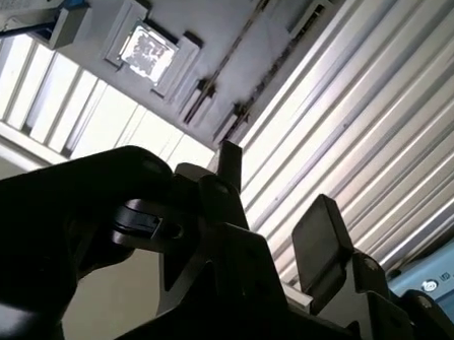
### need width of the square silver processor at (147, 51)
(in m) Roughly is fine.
Roughly 0.04m.

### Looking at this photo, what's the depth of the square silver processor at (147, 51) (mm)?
Roughly 317mm.

